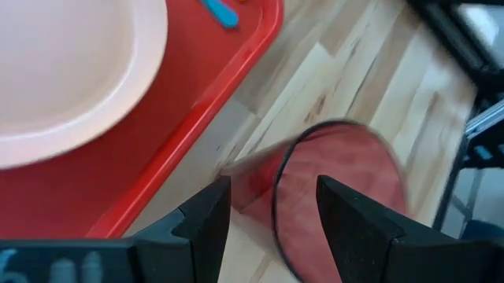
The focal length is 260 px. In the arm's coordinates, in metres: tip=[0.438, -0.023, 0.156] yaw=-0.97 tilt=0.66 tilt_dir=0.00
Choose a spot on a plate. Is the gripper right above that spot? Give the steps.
Plate: at (83, 46)
Where the gripper would land: (198, 190)
Offset right in the image: about -0.111 m
Offset up in the image: about 0.125 m
Image right, in the arm's axes = (cos(yaw), sin(yaw)) = (cos(-0.97), sin(-0.97)) = (0.565, -0.825)
Image up, in the arm's axes = (-sin(yaw), cos(yaw)) = (0.825, 0.565)
Move = offset right * image right + offset up * image up = -0.111 * (0.565, -0.825) + 0.125 * (0.825, 0.565) = (0.040, 0.162) m
New position = tip + move = (0.438, -0.023) + (0.040, 0.162) = (0.478, 0.139) m
Distance to move = sqrt(0.040^2 + 0.162^2) = 0.167 m
Lined up (within 0.02 m)? 0.167 >= 0.02, so no
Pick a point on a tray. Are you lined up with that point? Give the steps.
Tray: at (75, 196)
Where the gripper would land: (198, 190)
Offset right in the image: about -0.105 m
Offset up in the image: about -0.006 m
Image right, in the arm's axes = (cos(yaw), sin(yaw)) = (cos(-0.97), sin(-0.97)) = (0.565, -0.825)
Image up, in the arm's axes = (-sin(yaw), cos(yaw)) = (0.825, 0.565)
Move = offset right * image right + offset up * image up = -0.105 * (0.565, -0.825) + (-0.006) * (0.825, 0.565) = (-0.064, 0.083) m
New position = tip + move = (0.438, -0.023) + (-0.064, 0.083) = (0.374, 0.060) m
Distance to move = sqrt((-0.064)^2 + 0.083^2) = 0.105 m
Lined up (within 0.02 m)? 0.105 >= 0.02, so no
